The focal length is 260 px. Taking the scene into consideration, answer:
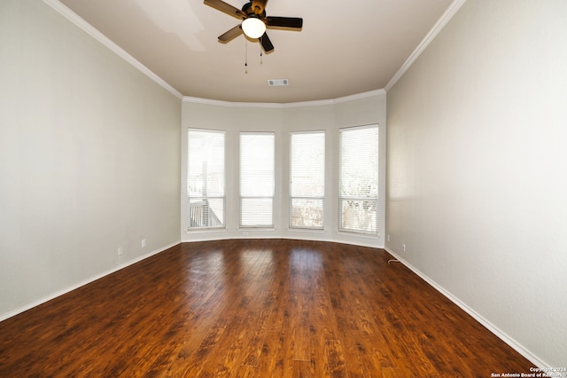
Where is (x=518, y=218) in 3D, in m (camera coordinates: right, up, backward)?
(1.79, -0.23, -1.99)

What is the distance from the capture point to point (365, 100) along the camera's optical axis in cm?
557

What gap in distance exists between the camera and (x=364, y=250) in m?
5.17

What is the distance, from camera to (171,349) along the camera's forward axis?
6.61 ft

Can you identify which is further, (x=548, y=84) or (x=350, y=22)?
(x=350, y=22)

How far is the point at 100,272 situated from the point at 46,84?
238 centimetres

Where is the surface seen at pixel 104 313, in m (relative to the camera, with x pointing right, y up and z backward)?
(-1.77, -1.23, -2.58)

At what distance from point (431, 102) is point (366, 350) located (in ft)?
9.94

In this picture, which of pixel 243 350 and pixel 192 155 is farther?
pixel 192 155

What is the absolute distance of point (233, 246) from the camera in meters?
5.50

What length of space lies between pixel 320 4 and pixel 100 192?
11.8 ft

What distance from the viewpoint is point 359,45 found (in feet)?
12.1

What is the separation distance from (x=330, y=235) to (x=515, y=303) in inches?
160

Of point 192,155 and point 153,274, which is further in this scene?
point 192,155

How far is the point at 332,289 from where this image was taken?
10.5ft

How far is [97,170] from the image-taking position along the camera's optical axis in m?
3.48

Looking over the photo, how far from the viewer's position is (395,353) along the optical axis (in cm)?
198

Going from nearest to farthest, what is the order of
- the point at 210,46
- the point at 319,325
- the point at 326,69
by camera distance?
1. the point at 319,325
2. the point at 210,46
3. the point at 326,69

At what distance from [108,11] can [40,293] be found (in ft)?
10.4

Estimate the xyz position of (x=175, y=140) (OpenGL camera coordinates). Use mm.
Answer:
(-2285, 1025, -5562)

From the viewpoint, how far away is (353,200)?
18.8ft

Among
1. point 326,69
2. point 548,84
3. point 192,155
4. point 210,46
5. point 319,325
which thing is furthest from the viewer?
point 192,155

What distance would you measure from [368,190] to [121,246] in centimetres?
461
